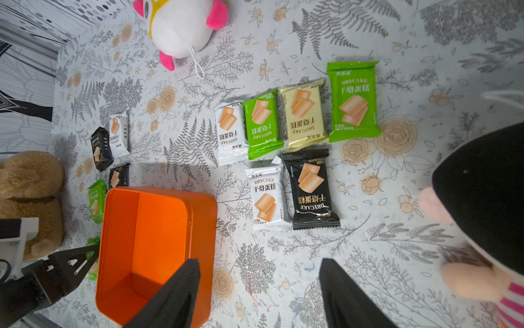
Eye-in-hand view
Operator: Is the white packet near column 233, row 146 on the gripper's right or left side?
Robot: Left.
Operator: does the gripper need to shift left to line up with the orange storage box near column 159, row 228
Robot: Yes.
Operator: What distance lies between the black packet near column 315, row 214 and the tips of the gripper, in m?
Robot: Approx. 0.133 m.
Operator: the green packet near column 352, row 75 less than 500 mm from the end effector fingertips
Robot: Yes.
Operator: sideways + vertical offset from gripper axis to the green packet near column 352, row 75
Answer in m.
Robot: Right 0.102 m, up 0.078 m.
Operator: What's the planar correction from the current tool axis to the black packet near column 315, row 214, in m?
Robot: Right 0.063 m, down 0.055 m.
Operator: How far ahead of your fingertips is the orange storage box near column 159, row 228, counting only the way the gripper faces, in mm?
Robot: Approx. 180 mm.
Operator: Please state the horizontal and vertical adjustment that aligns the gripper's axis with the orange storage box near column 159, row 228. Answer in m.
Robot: Left 0.180 m, down 0.153 m.
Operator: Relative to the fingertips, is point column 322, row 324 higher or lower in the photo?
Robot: Lower.
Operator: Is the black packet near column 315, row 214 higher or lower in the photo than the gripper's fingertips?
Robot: Higher.
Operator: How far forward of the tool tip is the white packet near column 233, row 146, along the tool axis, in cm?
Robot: Approx. 18.5 cm.
